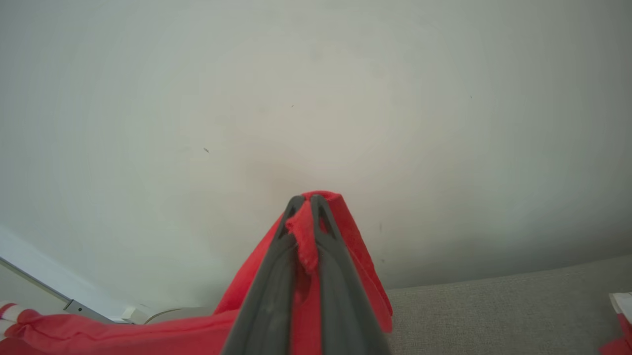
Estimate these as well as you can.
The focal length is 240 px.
Q: depth from camera for the point at [136, 216]
Report lengths in centimetres.
A: 40.2
Q: Can you measure the point at [182, 90] to the point at [136, 216] in centimetres?
A: 25.8
Q: For this image, determine the depth of the point at [80, 210]. Report lengths in centimetres.
A: 41.0
Q: Nearer to camera: the point at [451, 230], or the point at [381, 27]?
A: point at [381, 27]
Q: For the log: distance between the point at [522, 183] and the point at [80, 210] in centimetres?
A: 67.6
Q: Please report the distance between the lens and the point at [182, 90]. Report lengths in centimetres.
A: 27.3
Q: How far would I have to move to get from the point at [381, 27] to the point at [536, 251] in a straight line in centimetres?
A: 39.4
Q: which of the point at [536, 251] and the point at [522, 183] does the camera see from farther away
A: point at [536, 251]
